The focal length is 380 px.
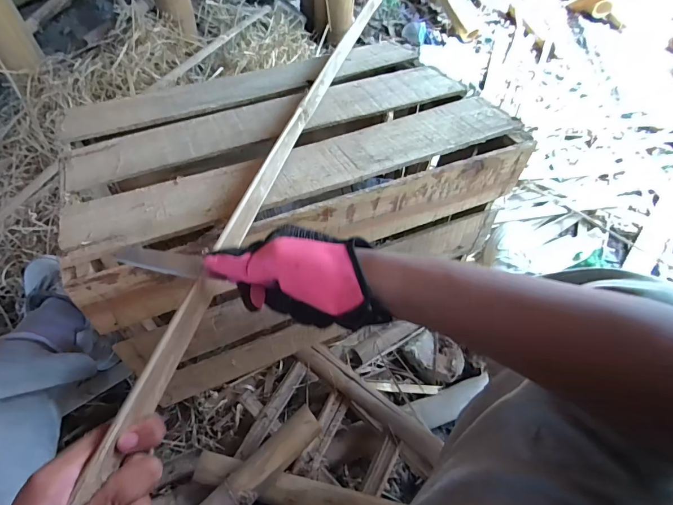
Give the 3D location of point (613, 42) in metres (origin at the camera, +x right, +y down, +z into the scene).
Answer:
(1.030, -0.788, 1.542)

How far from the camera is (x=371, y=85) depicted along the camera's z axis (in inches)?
24.02

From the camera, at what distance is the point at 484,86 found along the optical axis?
130.9 centimetres

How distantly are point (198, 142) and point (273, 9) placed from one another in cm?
93.8

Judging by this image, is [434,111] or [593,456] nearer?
[593,456]

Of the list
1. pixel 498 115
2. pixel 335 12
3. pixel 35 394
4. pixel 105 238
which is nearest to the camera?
pixel 105 238

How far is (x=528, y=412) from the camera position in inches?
13.28

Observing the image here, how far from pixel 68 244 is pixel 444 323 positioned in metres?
0.376

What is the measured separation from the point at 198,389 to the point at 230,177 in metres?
0.374

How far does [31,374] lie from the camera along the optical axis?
1.422 feet

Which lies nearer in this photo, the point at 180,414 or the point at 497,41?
the point at 180,414

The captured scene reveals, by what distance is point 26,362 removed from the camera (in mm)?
450

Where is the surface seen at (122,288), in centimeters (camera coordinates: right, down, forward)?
(-22.4, 3.7, 38.1)

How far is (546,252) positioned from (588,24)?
124.6 centimetres

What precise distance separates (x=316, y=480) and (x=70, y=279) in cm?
43.4

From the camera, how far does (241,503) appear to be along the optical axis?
0.498 meters

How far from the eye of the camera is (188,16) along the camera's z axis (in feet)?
3.558

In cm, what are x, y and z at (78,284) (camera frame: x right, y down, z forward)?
(-25.7, 3.2, 35.9)

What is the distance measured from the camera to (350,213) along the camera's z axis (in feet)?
1.549

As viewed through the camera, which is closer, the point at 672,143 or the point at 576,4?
the point at 672,143

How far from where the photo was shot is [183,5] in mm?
1058

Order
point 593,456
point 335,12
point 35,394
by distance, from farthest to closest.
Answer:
point 335,12 > point 35,394 > point 593,456

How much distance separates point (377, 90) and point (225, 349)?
1.517 ft
